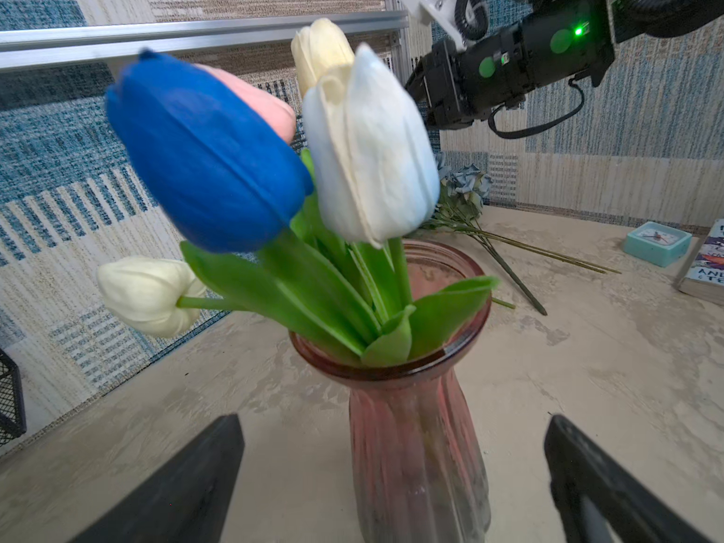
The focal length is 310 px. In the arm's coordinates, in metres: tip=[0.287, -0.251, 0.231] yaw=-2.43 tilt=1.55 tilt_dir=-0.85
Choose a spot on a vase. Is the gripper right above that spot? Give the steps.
Vase: pixel (418, 469)
Going straight down, the gripper lands: below the picture
Gap right in the picture ≈ 0.001 m
Gap up in the picture ≈ 0.040 m
Picture right, in the arm's axes = (cos(yaw), sin(yaw)) = (cos(-2.43), sin(-2.43)) = (-0.757, -0.653)
Picture up, in the arm's axes = (-sin(yaw), cos(yaw)) = (0.653, -0.757)
Move = gap right · picture right + gap up · picture up = 0.001 · (-0.757, -0.653) + 0.040 · (0.653, -0.757) = (0.025, -0.031) m
New position = tip + move = (0.287, -0.251) + (0.025, -0.031) = (0.312, -0.282) m
Distance to move = √(0.025² + (-0.031)²) = 0.040 m
Lined up (within 0.02 m)? 0.040 ≥ 0.02, so no
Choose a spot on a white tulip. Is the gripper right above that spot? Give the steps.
White tulip: pixel (143, 284)
Going straight down, the gripper lands: below the picture
Gap right in the picture ≈ -0.100 m
Gap up in the picture ≈ 0.054 m
Picture right, in the arm's axes = (cos(yaw), sin(yaw)) = (cos(-2.43), sin(-2.43)) = (-0.757, -0.653)
Picture up, in the arm's axes = (-sin(yaw), cos(yaw)) = (0.653, -0.757)
Move = gap right · picture right + gap up · picture up = -0.100 · (-0.757, -0.653) + 0.054 · (0.653, -0.757) = (0.111, 0.024) m
New position = tip + move = (0.287, -0.251) + (0.111, 0.024) = (0.398, -0.227) m
Distance to move = √(0.111² + 0.024²) = 0.114 m
Lined up (within 0.02 m)? 0.114 ≥ 0.02, so no
